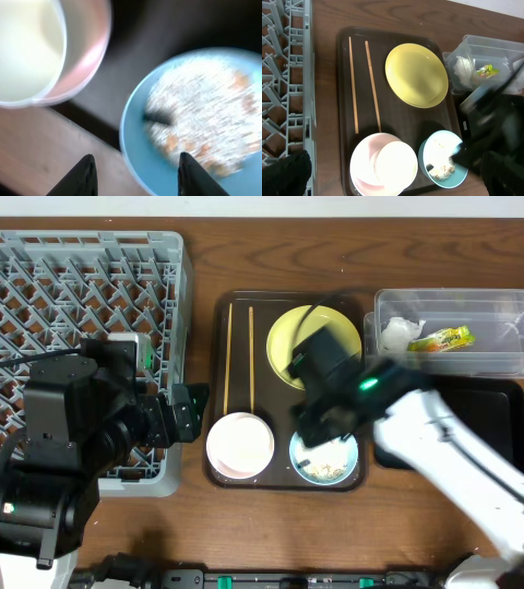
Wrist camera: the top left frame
Query: Say whether the arm needs to shift left or right to align with the crumbs near <208, 111>.
Result: right
Query: Give me the depth of the crumbs near <208, 111>. (in centimeters)
Result: 20.9
